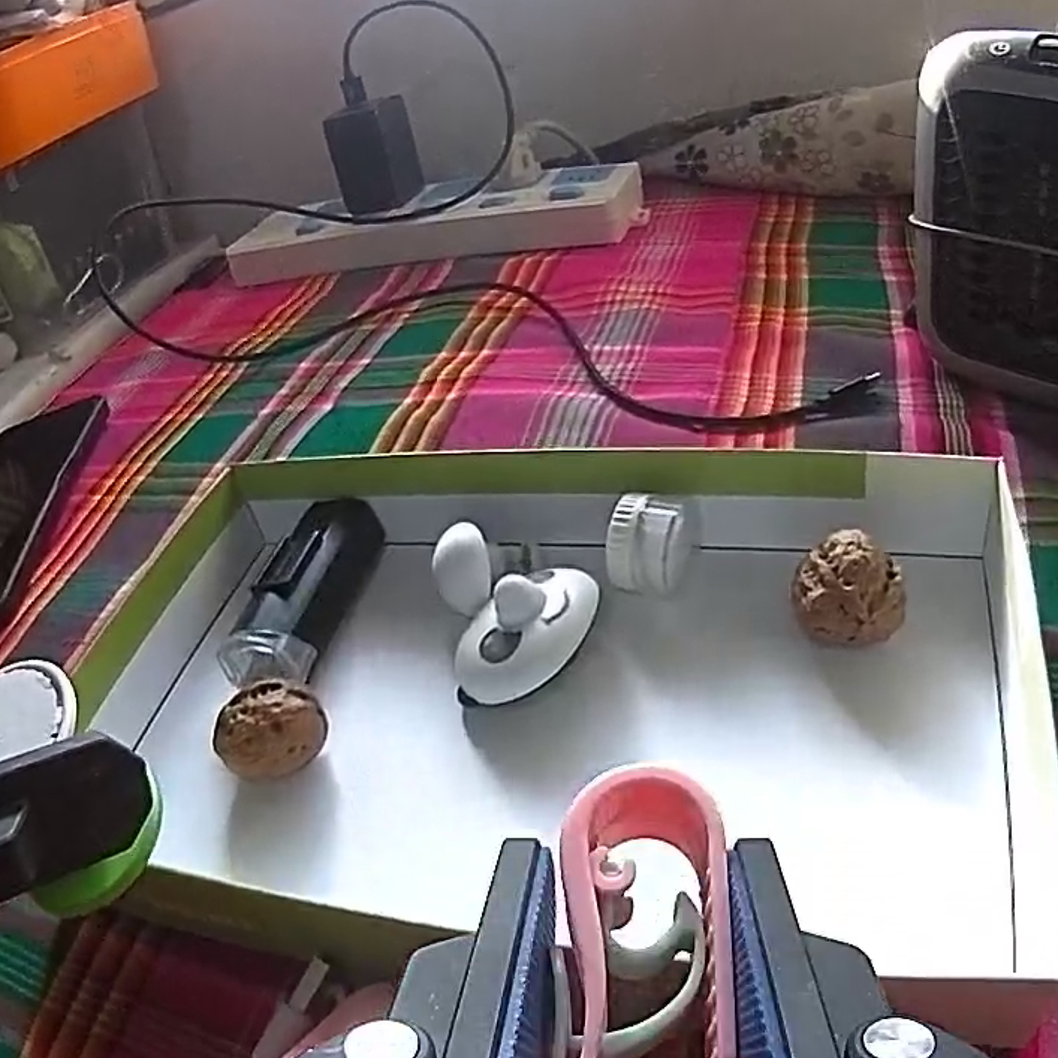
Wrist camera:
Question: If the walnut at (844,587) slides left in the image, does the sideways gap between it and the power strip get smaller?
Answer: yes

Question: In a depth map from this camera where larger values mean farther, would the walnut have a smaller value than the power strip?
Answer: yes

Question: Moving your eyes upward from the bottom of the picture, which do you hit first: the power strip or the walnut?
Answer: the walnut

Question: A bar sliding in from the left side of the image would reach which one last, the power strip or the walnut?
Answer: the walnut

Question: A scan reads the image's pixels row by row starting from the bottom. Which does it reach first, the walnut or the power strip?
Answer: the walnut

